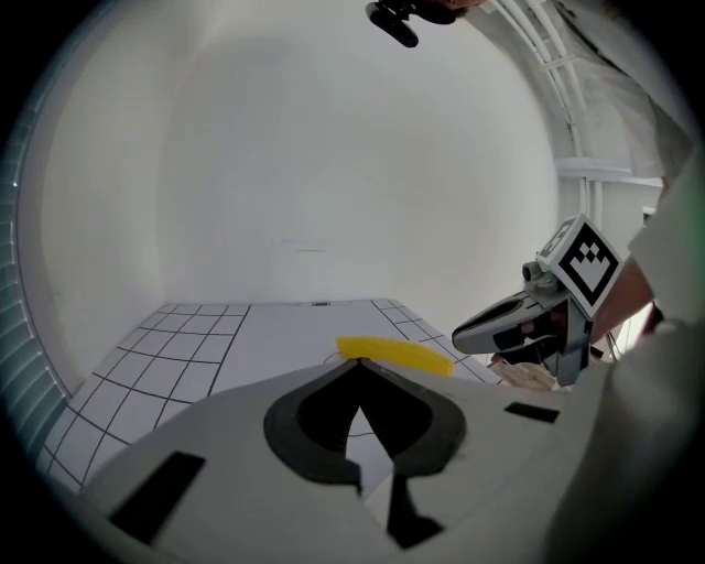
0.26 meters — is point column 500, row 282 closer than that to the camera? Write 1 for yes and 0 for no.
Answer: 0
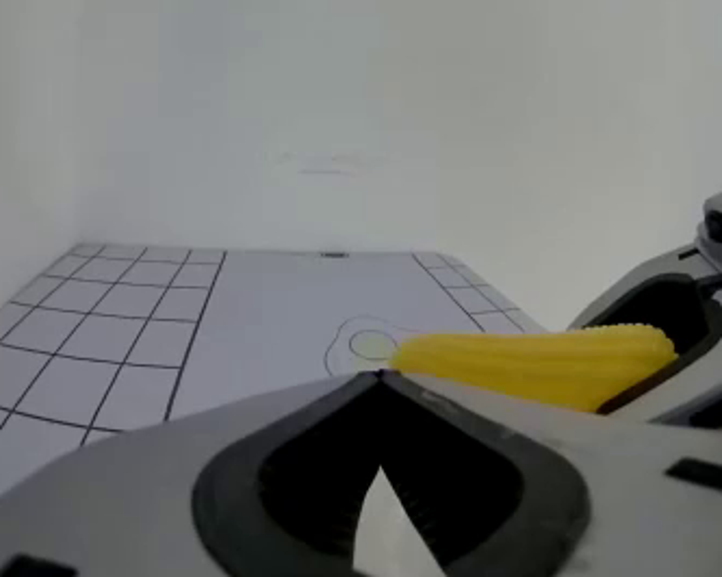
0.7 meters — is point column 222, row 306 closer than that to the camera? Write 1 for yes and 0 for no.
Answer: 1
